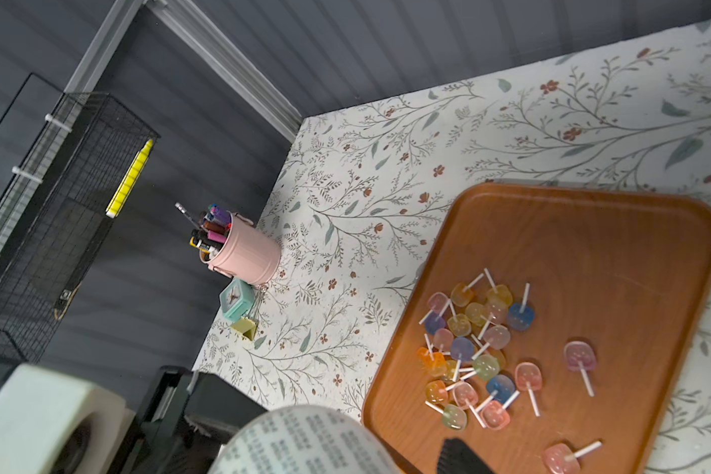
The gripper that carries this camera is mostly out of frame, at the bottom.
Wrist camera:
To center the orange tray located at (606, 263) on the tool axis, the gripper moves 9.8in to the right and 1.6in down.
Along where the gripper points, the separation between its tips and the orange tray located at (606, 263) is 7.9in.
